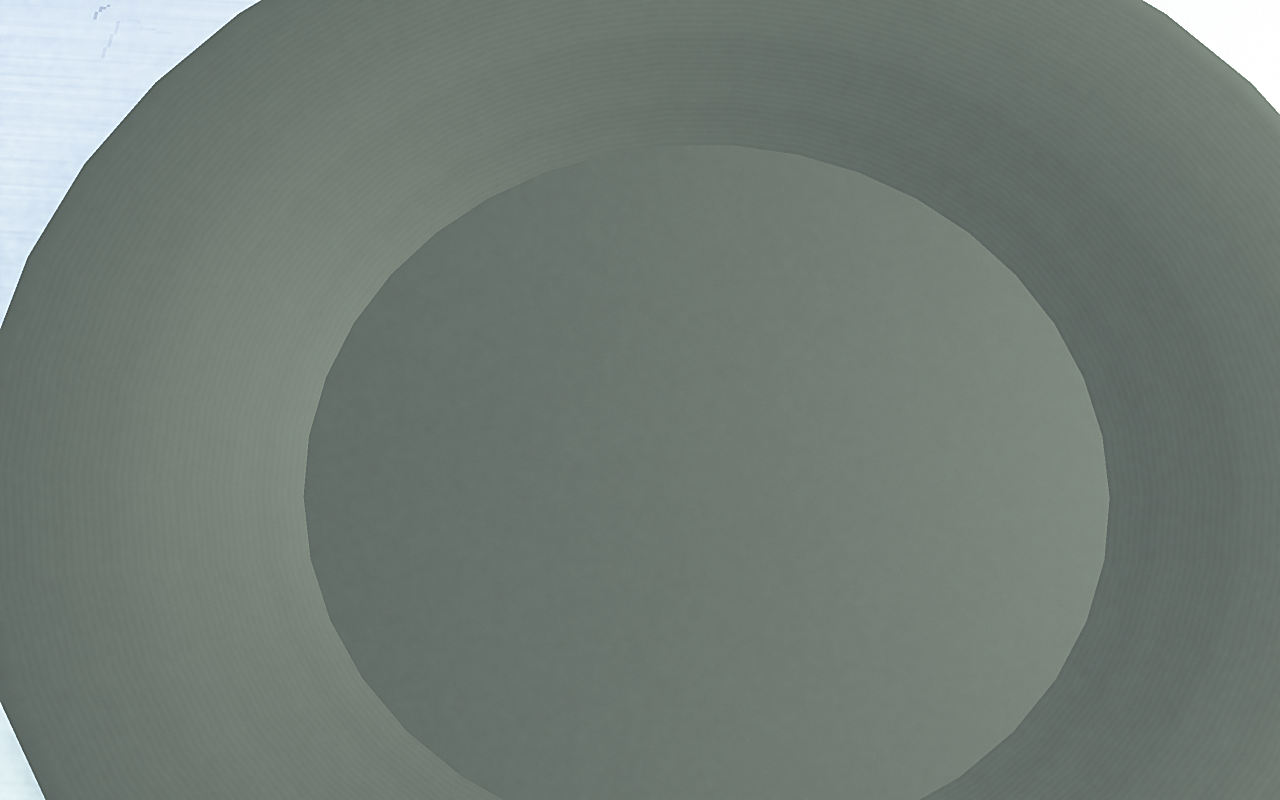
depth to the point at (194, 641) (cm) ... 30
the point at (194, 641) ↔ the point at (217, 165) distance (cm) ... 8
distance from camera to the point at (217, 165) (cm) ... 34
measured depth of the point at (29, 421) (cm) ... 31
